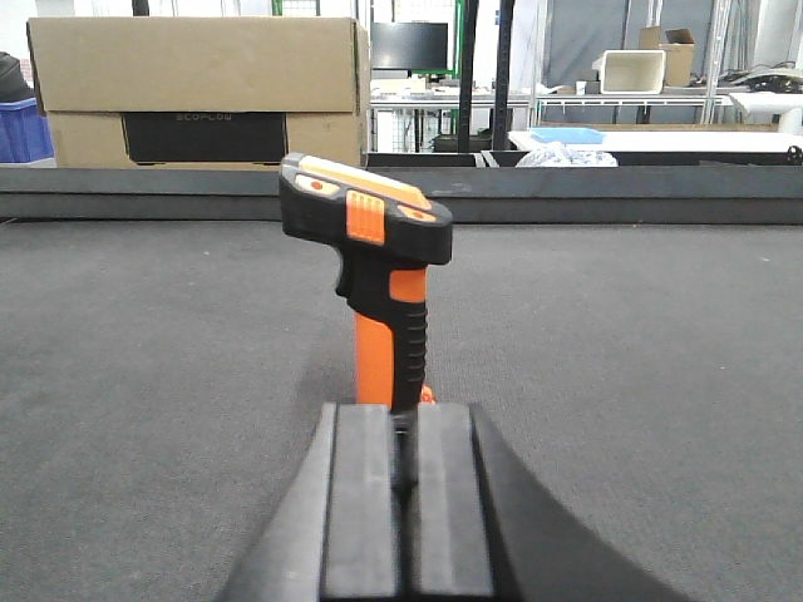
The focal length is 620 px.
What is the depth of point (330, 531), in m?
0.085
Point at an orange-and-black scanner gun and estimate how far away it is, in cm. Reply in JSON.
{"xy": [385, 228], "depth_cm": 33.9}
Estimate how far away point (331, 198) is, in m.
0.334
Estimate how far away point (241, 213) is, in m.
0.973
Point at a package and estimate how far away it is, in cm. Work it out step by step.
Pixel: (198, 93)
Endpoints: (38, 93), (369, 93)
Apparent span = 369 − 38 = 331 px
Real span ≈ 49.1 cm
Depth = focal length × real span ÷ apparent span = 620 × 49.1 ÷ 331 = 92.0 cm
